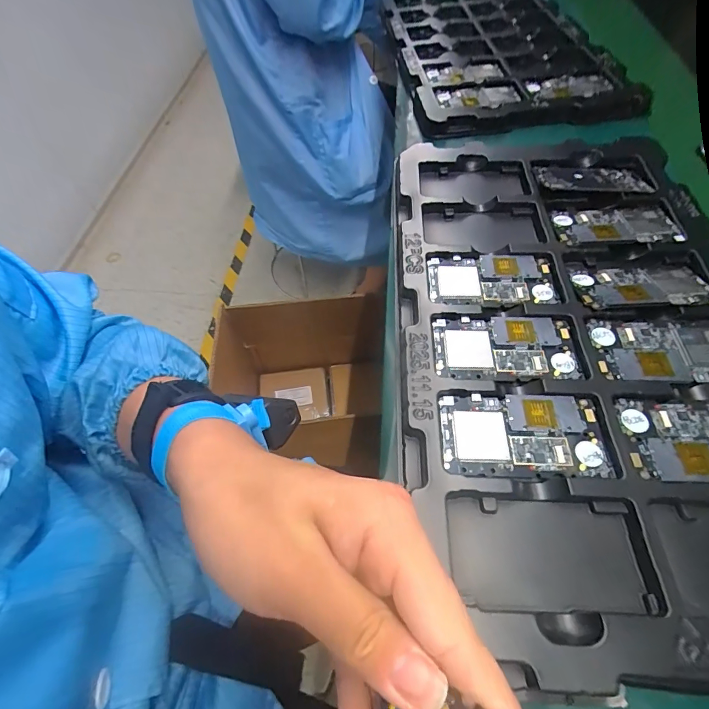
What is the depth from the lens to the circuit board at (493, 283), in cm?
40.5
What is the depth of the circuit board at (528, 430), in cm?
31.5
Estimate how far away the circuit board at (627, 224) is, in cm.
43.3
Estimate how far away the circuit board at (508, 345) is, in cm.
36.2
